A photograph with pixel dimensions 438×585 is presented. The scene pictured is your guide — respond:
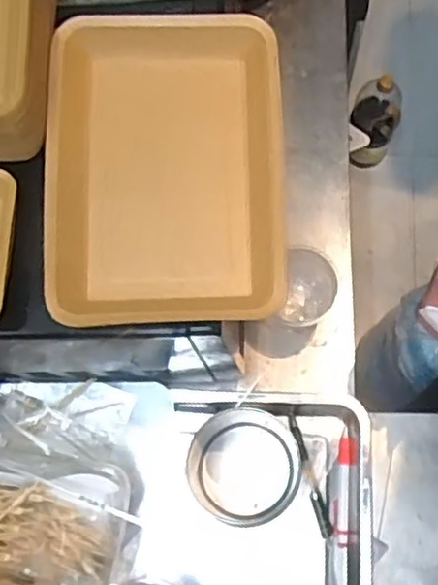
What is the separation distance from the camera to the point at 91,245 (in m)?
0.508

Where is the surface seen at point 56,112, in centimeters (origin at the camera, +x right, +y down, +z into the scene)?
(-12.3, -13.7, 52.5)

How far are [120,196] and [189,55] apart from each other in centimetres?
12.9

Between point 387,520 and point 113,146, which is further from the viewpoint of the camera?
point 387,520

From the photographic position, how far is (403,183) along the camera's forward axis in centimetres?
162.0

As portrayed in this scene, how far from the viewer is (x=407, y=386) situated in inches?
46.41

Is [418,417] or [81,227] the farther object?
[418,417]

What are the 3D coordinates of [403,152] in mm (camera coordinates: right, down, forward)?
(473, -354, 1660)

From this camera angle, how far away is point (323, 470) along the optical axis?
0.700 meters

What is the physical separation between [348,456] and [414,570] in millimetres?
138

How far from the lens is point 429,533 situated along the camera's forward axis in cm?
67.8

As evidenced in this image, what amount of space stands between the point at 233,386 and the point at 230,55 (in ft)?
1.187

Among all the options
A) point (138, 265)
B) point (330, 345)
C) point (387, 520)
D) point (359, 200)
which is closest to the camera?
point (138, 265)

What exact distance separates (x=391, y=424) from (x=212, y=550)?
0.314 metres

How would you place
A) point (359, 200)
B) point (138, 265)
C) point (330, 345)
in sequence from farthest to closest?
point (359, 200)
point (330, 345)
point (138, 265)

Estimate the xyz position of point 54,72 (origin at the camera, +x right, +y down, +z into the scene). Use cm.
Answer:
(-12.5, -16.8, 53.2)

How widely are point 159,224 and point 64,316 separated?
0.103m

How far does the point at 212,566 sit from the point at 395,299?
922 millimetres

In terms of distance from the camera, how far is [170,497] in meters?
0.874

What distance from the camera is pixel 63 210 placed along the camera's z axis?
1.679ft

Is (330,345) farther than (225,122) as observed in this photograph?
Yes

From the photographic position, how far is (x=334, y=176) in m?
0.826

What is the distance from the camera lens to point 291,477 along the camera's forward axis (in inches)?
27.11
